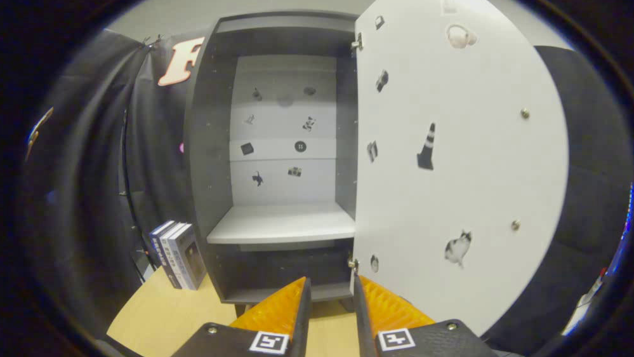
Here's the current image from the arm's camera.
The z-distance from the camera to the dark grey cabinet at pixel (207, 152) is 43.9 cm.
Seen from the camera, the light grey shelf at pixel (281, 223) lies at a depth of 47.7 cm.
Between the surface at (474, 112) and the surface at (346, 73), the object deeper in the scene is the surface at (346, 73).
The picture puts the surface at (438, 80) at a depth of 17.2 cm.
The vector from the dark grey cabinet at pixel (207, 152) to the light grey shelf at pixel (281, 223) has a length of 26.2 cm.
